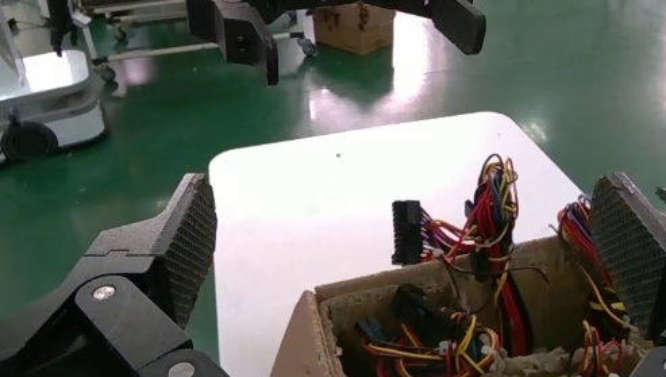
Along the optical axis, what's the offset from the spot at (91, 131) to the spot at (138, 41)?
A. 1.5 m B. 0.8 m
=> B.
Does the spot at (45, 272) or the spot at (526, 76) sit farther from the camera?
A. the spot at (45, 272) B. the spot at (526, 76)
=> B.
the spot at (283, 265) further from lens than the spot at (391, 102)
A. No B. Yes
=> A.
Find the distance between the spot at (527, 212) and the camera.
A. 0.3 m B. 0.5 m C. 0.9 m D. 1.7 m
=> C.
